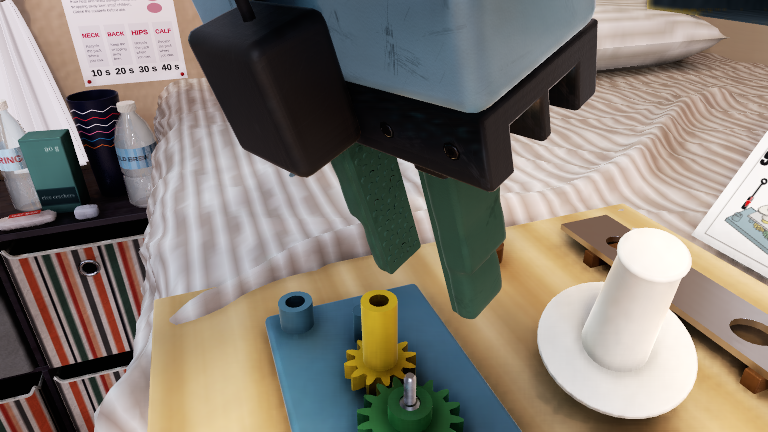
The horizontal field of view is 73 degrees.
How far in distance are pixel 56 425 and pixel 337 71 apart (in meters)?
1.296

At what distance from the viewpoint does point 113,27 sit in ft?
3.568

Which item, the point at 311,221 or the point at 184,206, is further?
the point at 184,206

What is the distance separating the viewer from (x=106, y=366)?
138.9 centimetres

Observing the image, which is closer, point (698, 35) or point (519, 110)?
point (519, 110)

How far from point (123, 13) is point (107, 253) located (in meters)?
0.506

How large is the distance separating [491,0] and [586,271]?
360 mm

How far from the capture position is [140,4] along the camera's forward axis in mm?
1086

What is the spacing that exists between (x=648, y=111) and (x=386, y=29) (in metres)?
0.798

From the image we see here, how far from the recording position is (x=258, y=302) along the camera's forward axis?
1.252 ft

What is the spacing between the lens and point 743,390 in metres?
0.301

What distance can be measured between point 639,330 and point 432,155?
0.186 metres

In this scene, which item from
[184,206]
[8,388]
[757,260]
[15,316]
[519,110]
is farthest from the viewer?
[8,388]

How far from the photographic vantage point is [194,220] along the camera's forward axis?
0.529m

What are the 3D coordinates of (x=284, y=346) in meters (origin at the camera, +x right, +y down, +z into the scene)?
(-0.062, 0.082, 0.322)

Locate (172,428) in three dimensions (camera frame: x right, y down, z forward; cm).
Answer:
(-11.6, 11.7, 28.3)

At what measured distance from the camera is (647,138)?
622mm

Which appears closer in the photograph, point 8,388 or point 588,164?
point 588,164

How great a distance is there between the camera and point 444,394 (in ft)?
0.884

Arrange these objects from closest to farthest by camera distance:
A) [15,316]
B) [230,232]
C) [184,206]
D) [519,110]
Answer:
[519,110]
[230,232]
[184,206]
[15,316]

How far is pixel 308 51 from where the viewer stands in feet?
0.378

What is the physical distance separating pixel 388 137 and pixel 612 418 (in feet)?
0.784

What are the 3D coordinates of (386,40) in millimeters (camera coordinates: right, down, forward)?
(1, -36, 106)
